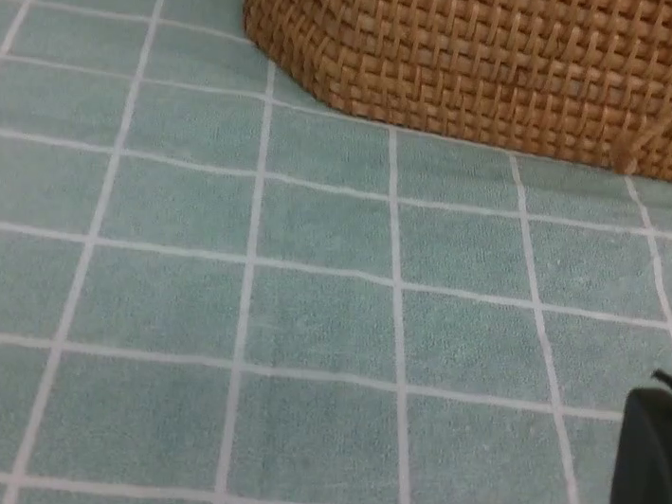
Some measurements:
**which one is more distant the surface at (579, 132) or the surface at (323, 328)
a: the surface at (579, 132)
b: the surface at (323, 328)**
a

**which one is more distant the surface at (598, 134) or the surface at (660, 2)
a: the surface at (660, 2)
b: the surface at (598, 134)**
b

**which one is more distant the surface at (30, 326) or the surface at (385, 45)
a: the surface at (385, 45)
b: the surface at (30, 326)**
a

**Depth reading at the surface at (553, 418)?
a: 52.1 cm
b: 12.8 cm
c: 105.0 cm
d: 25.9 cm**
d

